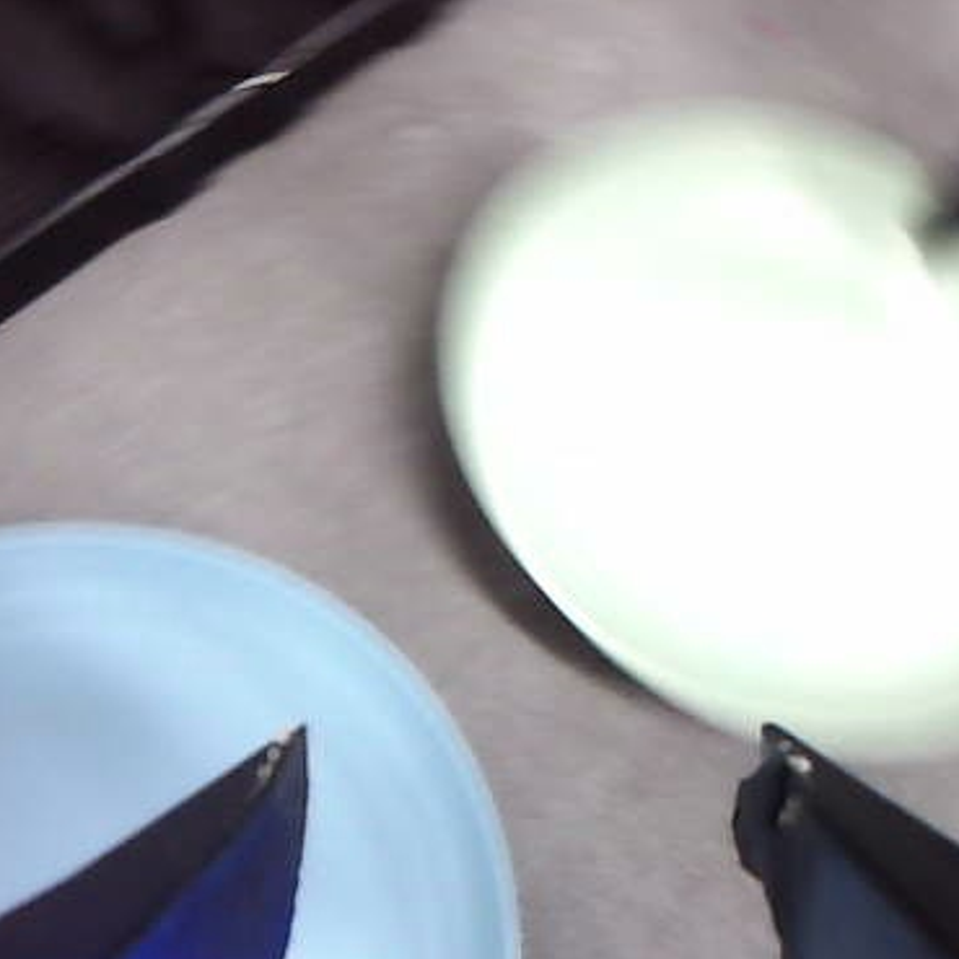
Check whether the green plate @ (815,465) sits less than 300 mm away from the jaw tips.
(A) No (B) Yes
(B)
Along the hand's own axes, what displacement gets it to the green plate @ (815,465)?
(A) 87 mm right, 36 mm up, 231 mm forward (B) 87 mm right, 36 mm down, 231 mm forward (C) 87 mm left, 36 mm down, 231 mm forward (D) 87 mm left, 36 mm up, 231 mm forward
(B)
